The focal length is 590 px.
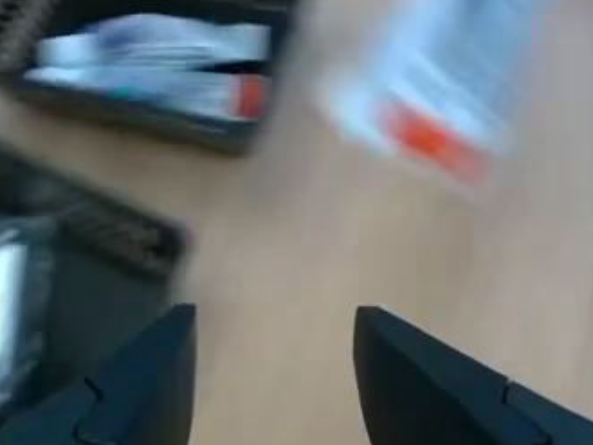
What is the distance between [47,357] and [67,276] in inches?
1.37

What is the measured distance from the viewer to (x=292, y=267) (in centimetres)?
24.1

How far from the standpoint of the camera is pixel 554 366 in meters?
0.223

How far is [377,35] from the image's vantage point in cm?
28.0

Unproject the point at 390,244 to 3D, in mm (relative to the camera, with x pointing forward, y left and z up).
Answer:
(243, -37, -9)

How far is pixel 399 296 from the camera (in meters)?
0.235

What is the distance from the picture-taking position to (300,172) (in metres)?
0.256

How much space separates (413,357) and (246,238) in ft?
0.550

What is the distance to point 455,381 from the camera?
3.03 inches

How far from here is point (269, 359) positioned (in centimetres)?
22.8

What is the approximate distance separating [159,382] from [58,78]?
0.221m

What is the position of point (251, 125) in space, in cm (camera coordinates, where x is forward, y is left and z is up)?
(20.7, 1.7, 3.4)

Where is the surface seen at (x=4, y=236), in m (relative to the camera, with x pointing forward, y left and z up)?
(0.233, 0.124, -0.006)

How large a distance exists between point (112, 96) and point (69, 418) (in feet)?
0.583

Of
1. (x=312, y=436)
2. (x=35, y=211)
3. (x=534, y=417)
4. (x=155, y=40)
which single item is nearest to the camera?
(x=534, y=417)

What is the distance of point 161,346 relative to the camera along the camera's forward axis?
0.084m

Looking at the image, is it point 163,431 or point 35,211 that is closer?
point 163,431

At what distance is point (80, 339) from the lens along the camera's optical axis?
230 mm

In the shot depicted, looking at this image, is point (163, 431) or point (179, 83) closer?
point (163, 431)

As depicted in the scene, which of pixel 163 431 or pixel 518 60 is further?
pixel 518 60

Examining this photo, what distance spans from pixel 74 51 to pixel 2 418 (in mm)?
164

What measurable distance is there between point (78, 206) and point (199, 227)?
0.178 ft

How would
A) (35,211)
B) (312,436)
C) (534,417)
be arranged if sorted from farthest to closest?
1. (35,211)
2. (312,436)
3. (534,417)
